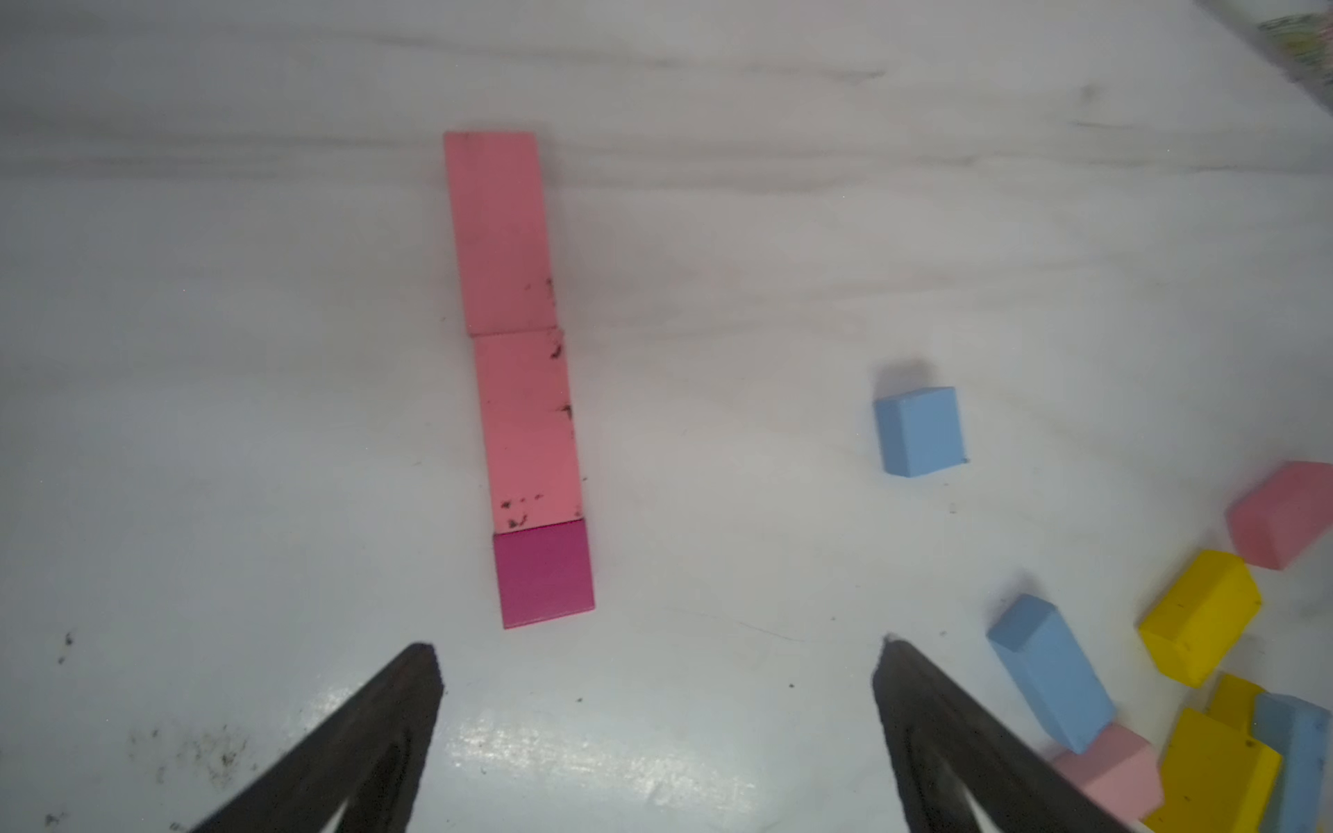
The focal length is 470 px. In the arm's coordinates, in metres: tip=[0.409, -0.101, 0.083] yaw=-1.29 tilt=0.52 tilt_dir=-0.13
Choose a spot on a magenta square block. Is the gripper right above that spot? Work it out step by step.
Magenta square block: pixel (545, 573)
Going straight down, the gripper lands at: (612, 553)
Error right in the image ≈ -0.024 m
Error up in the image ≈ 0.000 m
Image right, in the arm's axes = (cos(yaw), sin(yaw)) = (cos(-1.29), sin(-1.29)) = (0.277, -0.961)
Image up, in the arm's axes = (-sin(yaw), cos(yaw)) = (0.961, 0.277)
Move = error right × image right + error up × image up = -0.024 × (0.277, -0.961) + 0.000 × (0.961, 0.277) = (-0.007, 0.023) m
New position = tip + move = (0.409, -0.101) + (-0.007, 0.023) = (0.402, -0.078) m
Distance to move = √((-0.007)² + 0.023²) = 0.024 m
Lined up (within 0.02 m)? 0.024 ≥ 0.02, so no
